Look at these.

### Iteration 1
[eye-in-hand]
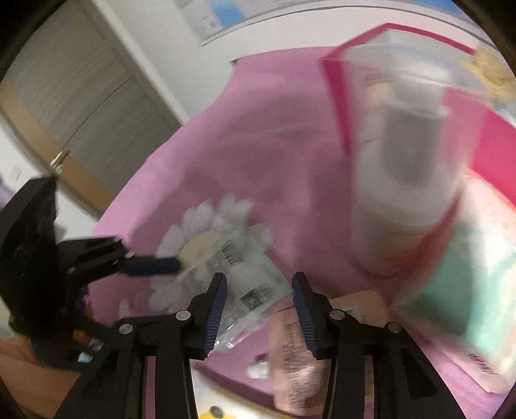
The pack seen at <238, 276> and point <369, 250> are 9.3 centimeters apart.
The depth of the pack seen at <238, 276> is 14.1 centimeters.

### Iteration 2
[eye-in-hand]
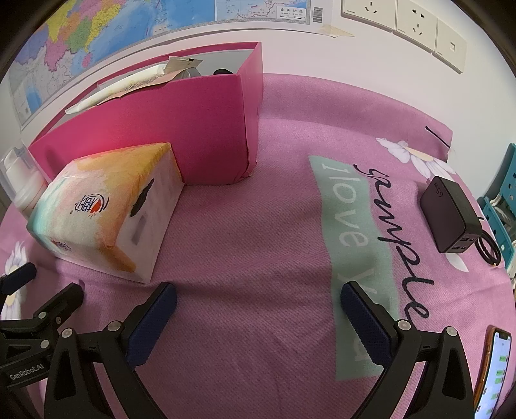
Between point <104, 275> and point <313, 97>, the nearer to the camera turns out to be point <104, 275>.
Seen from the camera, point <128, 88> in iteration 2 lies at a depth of 9.0 centimeters.
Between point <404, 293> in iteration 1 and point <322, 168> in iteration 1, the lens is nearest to point <404, 293> in iteration 1.
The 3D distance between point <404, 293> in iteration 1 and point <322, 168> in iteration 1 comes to 11.8 centimeters.
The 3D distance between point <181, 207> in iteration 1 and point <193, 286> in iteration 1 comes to 9.4 centimeters.
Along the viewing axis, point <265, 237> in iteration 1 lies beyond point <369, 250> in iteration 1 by 6.8 centimeters.
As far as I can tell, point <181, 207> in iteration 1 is 20.6 centimeters from the camera.
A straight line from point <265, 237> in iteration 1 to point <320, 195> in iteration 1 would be 5.4 centimeters long.
